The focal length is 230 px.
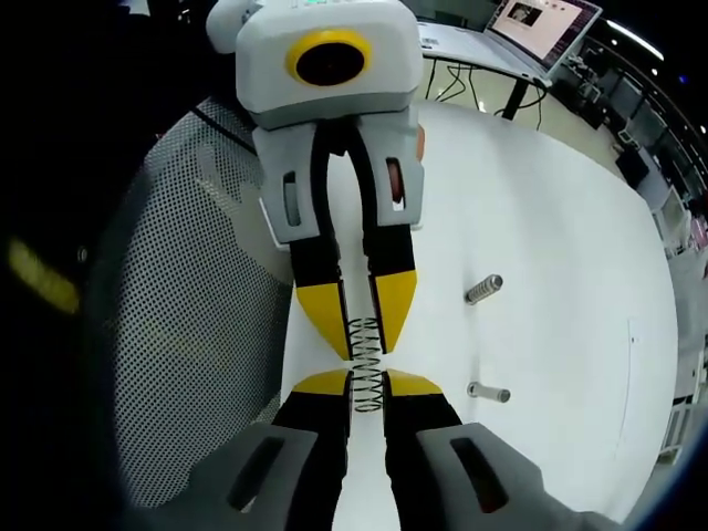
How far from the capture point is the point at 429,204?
0.898 feet

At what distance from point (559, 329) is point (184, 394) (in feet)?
1.33

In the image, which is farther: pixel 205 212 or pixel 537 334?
pixel 537 334

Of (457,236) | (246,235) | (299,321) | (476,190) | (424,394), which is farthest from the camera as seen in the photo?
(476,190)

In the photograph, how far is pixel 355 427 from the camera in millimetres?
184

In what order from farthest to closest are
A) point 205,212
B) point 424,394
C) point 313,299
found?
point 205,212 → point 313,299 → point 424,394

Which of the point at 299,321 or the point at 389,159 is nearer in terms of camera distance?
the point at 389,159

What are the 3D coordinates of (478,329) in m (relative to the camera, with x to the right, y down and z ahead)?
(0.121, 0.062, 0.218)

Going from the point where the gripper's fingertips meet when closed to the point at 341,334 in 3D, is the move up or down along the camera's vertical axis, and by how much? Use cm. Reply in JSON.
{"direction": "up", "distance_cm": 2.8}

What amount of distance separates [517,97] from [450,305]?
0.61 metres

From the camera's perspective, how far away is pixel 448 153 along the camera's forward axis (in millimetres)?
312

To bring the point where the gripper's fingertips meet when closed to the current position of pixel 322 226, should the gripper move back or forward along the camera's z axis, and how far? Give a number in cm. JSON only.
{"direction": "back", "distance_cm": 1.9}

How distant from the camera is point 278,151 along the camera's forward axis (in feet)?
0.30

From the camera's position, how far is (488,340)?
0.21 m

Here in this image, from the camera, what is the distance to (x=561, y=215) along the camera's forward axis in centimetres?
27.7

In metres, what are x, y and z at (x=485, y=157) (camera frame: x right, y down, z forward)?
(0.199, -0.183, 0.313)

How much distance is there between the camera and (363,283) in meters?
0.24

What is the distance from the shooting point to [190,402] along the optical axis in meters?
0.13

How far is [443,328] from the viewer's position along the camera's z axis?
219 mm

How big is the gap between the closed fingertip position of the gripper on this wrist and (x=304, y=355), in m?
0.10

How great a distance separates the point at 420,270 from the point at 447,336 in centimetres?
7.5

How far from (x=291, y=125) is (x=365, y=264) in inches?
6.73

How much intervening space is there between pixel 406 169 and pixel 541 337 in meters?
0.26

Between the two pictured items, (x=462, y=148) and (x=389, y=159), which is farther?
(x=462, y=148)

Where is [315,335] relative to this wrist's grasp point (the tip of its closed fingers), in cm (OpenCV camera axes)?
(-4.9, 0.2, 9.2)

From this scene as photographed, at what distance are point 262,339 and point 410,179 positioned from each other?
0.677ft

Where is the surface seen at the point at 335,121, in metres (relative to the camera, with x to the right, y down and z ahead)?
(-0.013, -0.070, 0.093)
